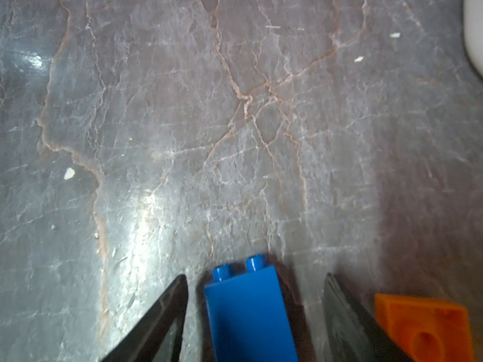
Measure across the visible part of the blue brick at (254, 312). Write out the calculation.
Physical size ~ 3.2 cm
Endpoints: (209, 322), (285, 306)
Apparent size = sqrt((285 - 209)**2 + (322 - 306)**2) = 78 px
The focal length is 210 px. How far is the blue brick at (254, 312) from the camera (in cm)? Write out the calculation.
Depth = focal length * physical size / apparent size = 210 * 3.2 / 78 = 8.6 cm
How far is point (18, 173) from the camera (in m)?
0.123
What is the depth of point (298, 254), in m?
0.107
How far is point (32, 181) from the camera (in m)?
0.122
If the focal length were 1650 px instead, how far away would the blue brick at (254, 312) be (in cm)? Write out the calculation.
Depth = focal length * physical size / apparent size = 1650 * 3.2 / 78 = 67.7 cm
